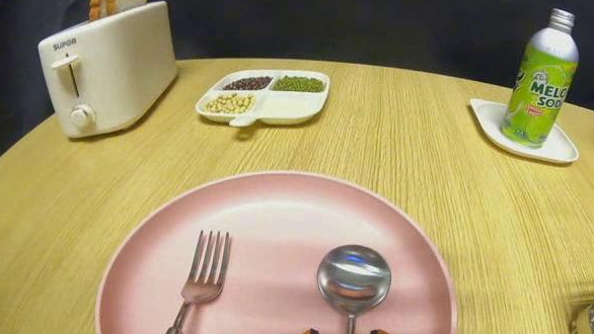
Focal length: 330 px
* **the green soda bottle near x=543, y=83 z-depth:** 10.4 in
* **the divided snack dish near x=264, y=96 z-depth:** 15.5 in
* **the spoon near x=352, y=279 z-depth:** 6.7 in
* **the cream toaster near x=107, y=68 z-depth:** 12.4 in
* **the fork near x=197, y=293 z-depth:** 7.0 in
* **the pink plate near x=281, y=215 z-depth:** 9.2 in
